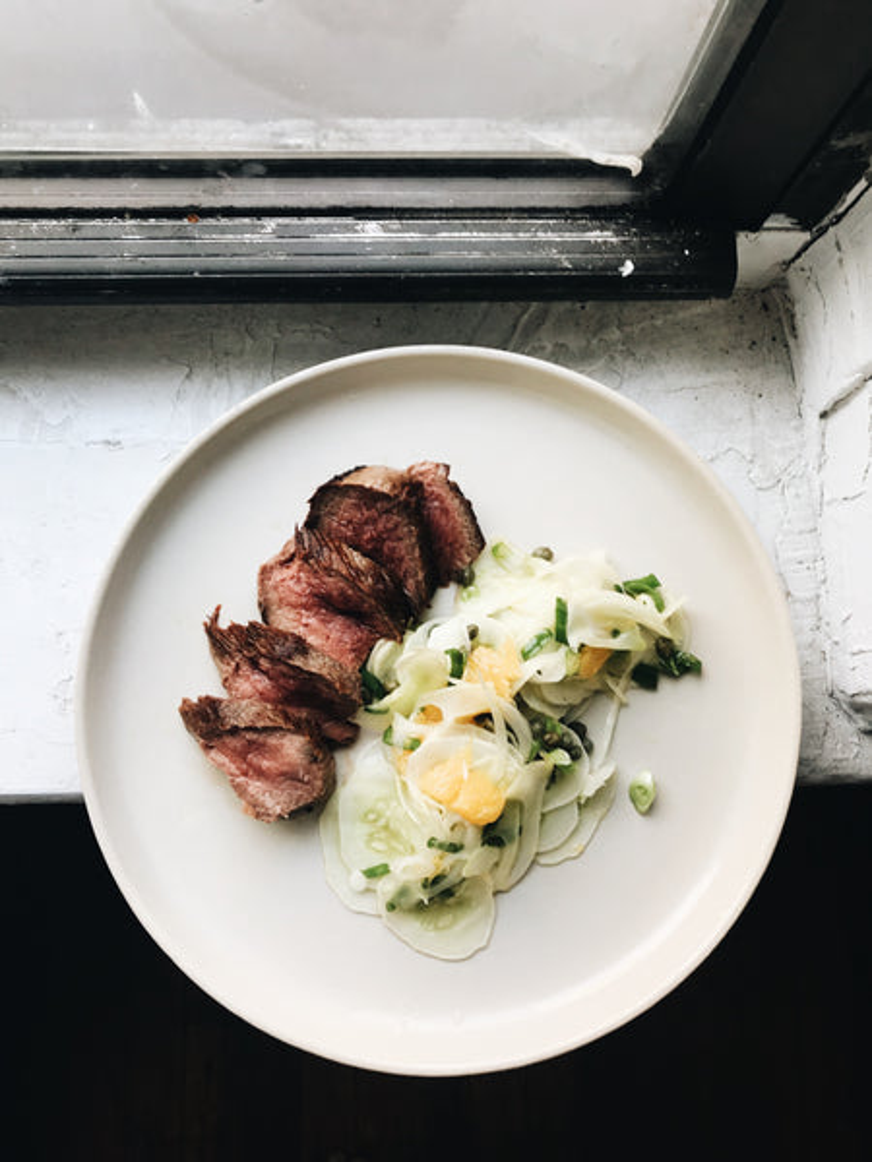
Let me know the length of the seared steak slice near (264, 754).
I'd put the seared steak slice near (264, 754) at 0.064m.
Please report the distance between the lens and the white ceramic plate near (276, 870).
About 0.580m from the camera.
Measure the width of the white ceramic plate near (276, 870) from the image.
I'd put it at 0.269m.
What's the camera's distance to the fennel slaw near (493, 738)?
The camera is 0.572m from the fennel slaw near (493, 738).
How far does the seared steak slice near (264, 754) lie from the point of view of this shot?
Its depth is about 0.568m.
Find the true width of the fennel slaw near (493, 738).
The fennel slaw near (493, 738): about 0.103m.
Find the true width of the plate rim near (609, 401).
Just about 0.271m.
